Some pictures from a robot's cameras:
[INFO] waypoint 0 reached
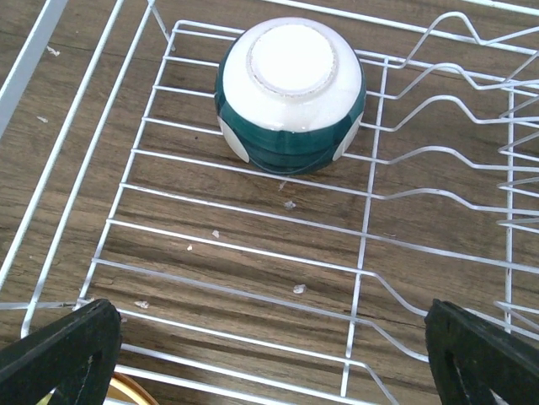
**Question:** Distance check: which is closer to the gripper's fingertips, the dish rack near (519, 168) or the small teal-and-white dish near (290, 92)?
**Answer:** small teal-and-white dish

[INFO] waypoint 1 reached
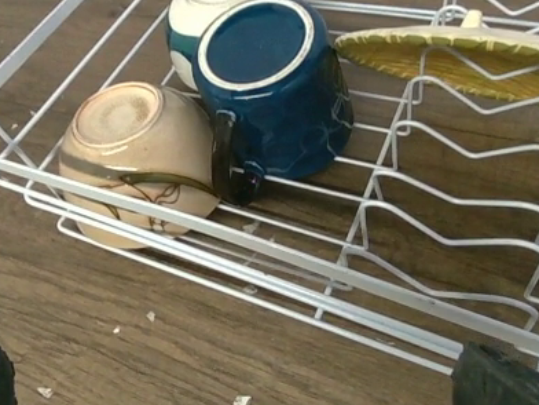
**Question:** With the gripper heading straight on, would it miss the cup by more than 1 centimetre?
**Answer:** Yes

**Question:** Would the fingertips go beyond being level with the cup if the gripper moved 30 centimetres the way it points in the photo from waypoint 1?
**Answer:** Yes

